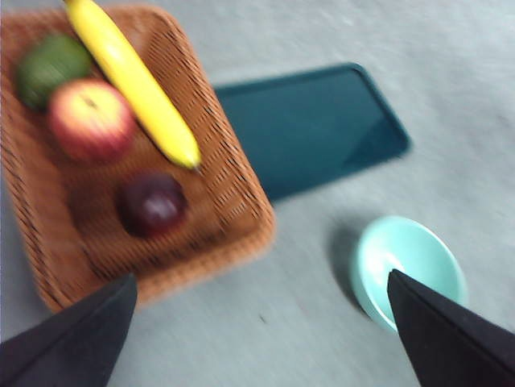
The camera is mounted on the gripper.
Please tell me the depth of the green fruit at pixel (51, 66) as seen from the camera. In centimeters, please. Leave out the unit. 33.8
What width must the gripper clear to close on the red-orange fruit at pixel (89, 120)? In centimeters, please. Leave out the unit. 6.8
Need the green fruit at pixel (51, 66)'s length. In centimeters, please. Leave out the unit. 7.4
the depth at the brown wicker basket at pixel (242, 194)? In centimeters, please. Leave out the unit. 35.8
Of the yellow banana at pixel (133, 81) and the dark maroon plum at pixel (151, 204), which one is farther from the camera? yellow banana
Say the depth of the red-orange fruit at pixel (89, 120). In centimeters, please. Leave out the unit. 31.2
